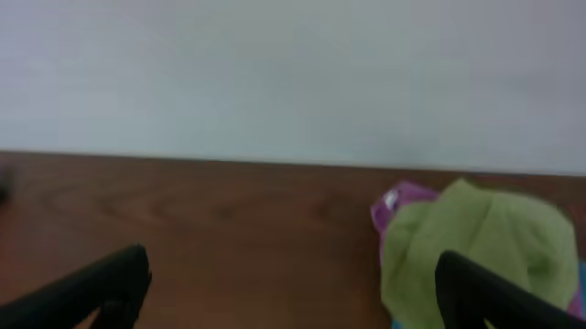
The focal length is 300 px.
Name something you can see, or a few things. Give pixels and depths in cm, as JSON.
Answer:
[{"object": "cloth", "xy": [476, 242], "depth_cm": 29.6}]

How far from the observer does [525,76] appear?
37.6 centimetres

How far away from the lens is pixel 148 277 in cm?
9.6

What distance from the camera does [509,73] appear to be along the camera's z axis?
37.6 centimetres

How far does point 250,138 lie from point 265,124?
0.040 meters

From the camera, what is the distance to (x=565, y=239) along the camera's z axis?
0.287 meters

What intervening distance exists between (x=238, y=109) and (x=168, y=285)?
0.879ft

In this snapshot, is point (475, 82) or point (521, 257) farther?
point (475, 82)

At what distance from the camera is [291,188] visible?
1.499 feet

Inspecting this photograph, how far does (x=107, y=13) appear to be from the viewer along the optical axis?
1.328ft

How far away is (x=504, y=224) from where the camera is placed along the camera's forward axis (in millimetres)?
298

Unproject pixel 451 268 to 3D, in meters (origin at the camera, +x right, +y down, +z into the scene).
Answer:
(0.047, 0.031, 0.087)

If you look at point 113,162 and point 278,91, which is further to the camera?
point 113,162

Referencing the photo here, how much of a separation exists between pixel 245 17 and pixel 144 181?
1.029 ft

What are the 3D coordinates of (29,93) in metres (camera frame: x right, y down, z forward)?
(-0.464, -0.124, 0.524)

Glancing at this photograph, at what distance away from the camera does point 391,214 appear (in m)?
0.389

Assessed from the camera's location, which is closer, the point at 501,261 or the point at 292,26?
the point at 501,261

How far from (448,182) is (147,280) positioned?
0.441 metres
